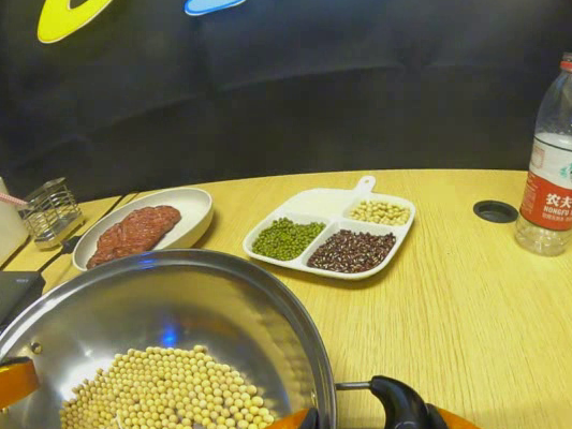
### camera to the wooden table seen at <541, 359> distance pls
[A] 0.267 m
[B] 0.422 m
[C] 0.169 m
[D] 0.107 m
[C] 0.169 m

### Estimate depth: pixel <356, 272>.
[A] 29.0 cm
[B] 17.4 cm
[A] 29.0 cm

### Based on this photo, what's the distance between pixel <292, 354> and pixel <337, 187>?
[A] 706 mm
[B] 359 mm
[B] 359 mm

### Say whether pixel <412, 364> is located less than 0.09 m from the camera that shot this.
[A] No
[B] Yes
[A] No

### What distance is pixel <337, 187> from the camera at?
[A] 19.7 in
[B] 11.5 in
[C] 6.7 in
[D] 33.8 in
[A] 19.7 in

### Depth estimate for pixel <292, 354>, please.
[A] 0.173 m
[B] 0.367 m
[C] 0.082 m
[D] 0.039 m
[A] 0.173 m

